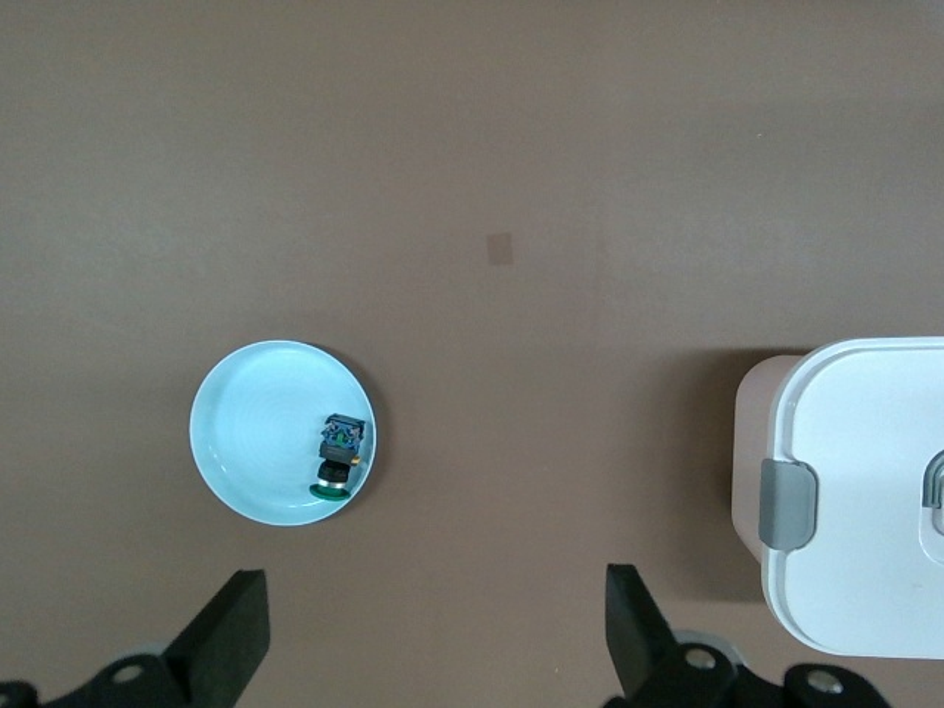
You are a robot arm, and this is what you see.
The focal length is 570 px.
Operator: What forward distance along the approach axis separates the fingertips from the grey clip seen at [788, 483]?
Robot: 239 mm in the pointing direction.
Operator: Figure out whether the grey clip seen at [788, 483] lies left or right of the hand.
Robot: The grey clip seen at [788, 483]? right.
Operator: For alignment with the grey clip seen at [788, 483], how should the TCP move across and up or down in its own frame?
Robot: The gripper should go 233 mm right and 47 mm down.
